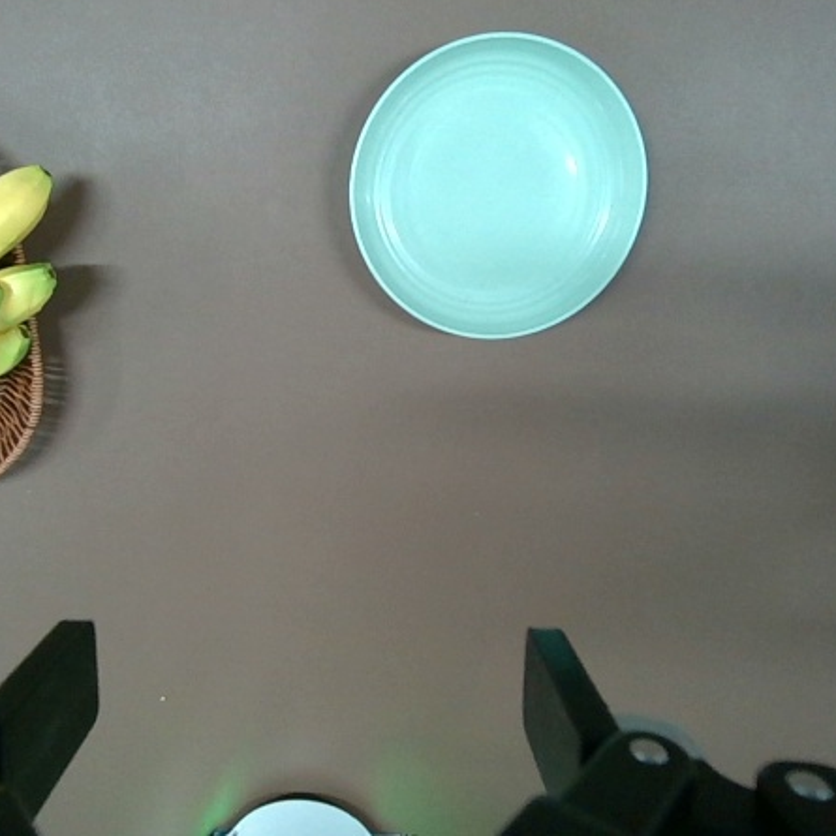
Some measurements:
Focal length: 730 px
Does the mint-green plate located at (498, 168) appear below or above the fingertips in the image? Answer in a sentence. The mint-green plate located at (498, 168) appears above the fingertips in the image.
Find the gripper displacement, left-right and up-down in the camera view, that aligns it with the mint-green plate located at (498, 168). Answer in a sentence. Lining up the fingers on the mint-green plate means moving them 0.107 m right and 0.187 m up.
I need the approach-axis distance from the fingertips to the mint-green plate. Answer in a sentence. The forward offset of the mint-green plate from the gripper's fingertips along the approach axis is 0.353 m.
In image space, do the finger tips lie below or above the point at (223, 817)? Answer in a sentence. The finger tips appear above the point at (223, 817) in the image.
